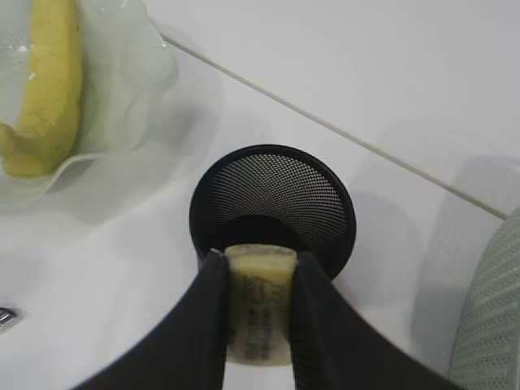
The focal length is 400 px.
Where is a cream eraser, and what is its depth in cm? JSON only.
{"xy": [260, 305], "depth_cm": 10.7}
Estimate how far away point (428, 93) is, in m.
0.39
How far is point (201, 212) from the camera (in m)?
0.21
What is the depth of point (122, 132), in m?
0.32
